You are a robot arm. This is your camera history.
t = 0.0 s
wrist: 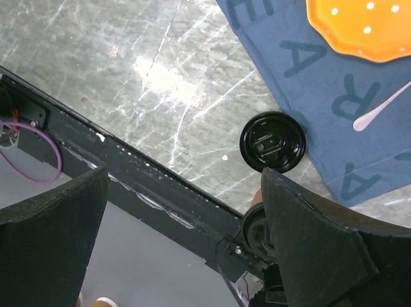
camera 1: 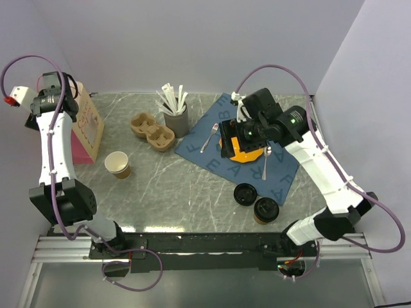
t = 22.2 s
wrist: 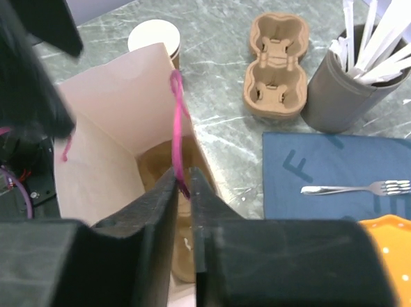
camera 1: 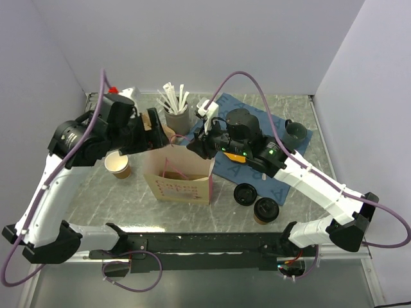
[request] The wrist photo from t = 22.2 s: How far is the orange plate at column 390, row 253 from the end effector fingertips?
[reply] Roughly 12.1 cm
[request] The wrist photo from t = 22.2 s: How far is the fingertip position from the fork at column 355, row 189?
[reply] Roughly 40.7 cm
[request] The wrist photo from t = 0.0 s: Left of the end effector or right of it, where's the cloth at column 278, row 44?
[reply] Right
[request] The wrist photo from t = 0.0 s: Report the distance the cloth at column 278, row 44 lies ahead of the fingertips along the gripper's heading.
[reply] Roughly 25.8 cm
